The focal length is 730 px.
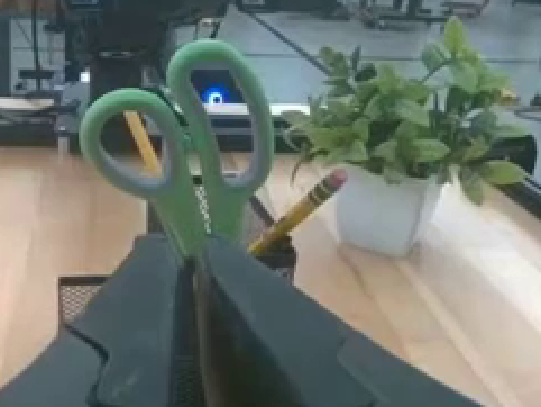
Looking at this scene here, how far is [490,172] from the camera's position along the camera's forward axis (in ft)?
1.657

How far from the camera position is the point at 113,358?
6.7 cm

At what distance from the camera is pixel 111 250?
1.744 ft

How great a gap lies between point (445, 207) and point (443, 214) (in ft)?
0.064

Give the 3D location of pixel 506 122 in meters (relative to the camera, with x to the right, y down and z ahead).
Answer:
(0.159, -0.057, 0.545)

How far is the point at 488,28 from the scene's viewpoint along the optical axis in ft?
16.391

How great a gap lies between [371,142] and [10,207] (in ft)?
0.956

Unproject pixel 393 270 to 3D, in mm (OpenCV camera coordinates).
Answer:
(85, 47, 556)

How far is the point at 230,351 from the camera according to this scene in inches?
3.47

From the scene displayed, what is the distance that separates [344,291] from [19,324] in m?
0.219

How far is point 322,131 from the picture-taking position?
0.532 meters

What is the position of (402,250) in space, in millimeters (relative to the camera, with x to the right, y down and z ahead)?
(93, 34, 568)

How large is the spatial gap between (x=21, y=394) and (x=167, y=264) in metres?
0.036

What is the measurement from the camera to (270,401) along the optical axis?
76mm

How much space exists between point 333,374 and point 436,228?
58.0cm

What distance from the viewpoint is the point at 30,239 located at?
20.92 inches

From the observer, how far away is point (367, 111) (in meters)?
0.527
